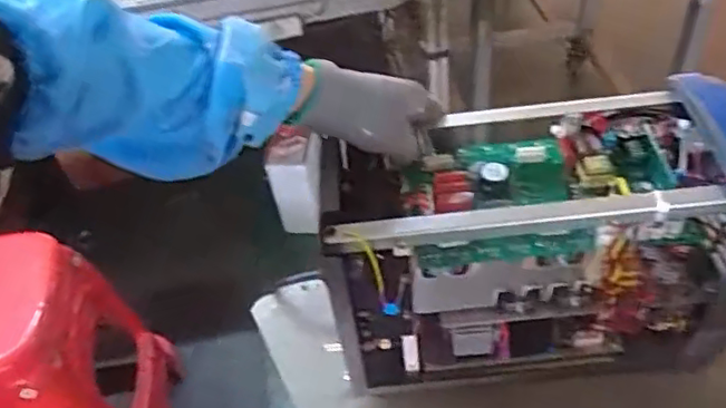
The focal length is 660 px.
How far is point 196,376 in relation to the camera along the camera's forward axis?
1.554 metres

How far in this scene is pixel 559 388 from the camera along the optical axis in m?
0.654

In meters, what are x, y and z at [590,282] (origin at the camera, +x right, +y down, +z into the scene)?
(0.192, 0.066, 0.558)

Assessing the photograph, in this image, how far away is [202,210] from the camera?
185.5cm

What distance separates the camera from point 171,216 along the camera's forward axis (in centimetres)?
184.7

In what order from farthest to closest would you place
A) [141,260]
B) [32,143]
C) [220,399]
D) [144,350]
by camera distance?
[141,260] → [220,399] → [144,350] → [32,143]

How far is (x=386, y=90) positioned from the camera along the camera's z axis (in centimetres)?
52.3

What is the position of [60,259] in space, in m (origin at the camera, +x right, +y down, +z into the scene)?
(-0.521, 0.095, 1.163)

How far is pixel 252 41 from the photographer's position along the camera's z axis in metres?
0.449

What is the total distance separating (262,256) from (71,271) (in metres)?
0.673

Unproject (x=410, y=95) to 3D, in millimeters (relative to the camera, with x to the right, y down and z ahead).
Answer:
(39, -89, 539)

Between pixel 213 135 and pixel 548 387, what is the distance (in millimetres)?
412

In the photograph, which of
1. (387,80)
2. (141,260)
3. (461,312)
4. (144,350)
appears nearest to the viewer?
(387,80)

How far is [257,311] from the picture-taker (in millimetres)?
759

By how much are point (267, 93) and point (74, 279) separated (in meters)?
0.863

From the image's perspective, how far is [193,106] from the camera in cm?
46.8

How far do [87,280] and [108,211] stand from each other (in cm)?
70.4

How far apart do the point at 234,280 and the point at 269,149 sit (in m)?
0.390

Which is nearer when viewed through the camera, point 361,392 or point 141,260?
point 361,392

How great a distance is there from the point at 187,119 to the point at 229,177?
140.4cm

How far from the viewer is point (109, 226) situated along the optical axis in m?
1.837

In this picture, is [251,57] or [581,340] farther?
[581,340]
